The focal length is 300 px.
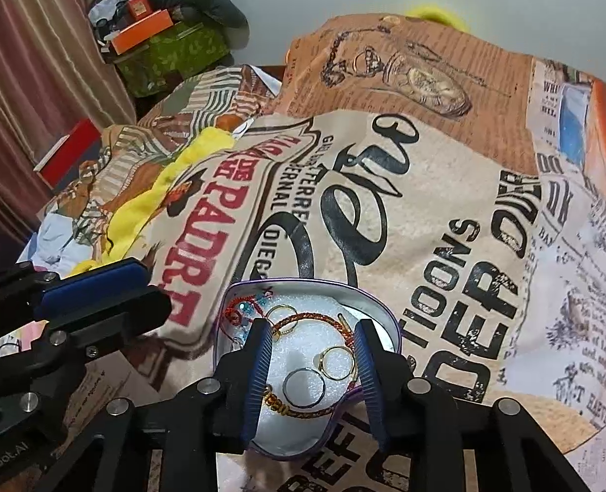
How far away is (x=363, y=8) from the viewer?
948 mm

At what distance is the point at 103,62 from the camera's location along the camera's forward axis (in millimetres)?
1150

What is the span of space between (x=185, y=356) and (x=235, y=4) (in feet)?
5.33

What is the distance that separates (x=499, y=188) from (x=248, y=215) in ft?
0.72

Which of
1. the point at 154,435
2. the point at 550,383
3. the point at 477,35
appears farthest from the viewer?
the point at 477,35

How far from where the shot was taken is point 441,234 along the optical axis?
0.615 feet

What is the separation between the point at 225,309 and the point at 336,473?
110 mm

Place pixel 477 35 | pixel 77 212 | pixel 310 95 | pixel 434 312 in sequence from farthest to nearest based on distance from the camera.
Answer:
1. pixel 477 35
2. pixel 77 212
3. pixel 310 95
4. pixel 434 312

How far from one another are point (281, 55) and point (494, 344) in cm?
158.0

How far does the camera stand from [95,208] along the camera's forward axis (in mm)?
610

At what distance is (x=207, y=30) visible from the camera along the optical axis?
1.20 meters

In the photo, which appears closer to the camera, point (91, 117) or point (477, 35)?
point (477, 35)

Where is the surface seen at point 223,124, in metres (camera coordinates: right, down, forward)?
(-0.208, -0.320, 0.742)

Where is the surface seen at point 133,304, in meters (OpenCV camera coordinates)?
(-0.064, 0.022, 0.102)

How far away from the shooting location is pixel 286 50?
1.29m

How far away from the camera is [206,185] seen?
0.25 meters

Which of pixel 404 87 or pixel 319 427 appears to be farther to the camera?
pixel 404 87

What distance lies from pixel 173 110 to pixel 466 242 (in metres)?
0.96

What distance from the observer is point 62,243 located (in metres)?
0.56

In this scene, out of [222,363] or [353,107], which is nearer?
[222,363]

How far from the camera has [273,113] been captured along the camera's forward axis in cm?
38.9

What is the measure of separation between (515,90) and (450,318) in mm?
453

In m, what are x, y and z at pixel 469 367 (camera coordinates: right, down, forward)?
(0.101, 0.074, 0.155)
